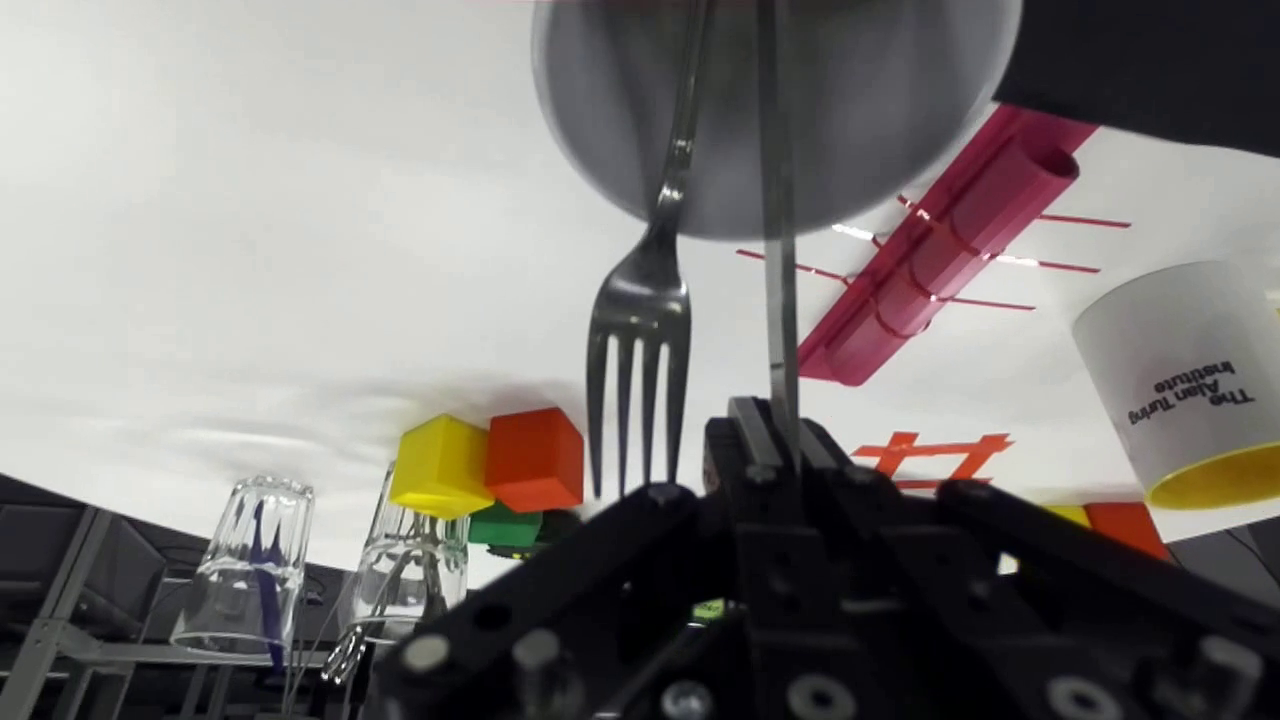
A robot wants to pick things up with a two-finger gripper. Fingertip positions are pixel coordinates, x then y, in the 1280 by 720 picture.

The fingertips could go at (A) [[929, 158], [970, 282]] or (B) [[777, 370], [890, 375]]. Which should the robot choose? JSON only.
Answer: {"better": "A", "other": "slips"}

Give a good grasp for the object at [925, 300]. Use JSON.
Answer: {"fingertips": [[844, 267], [959, 301]]}

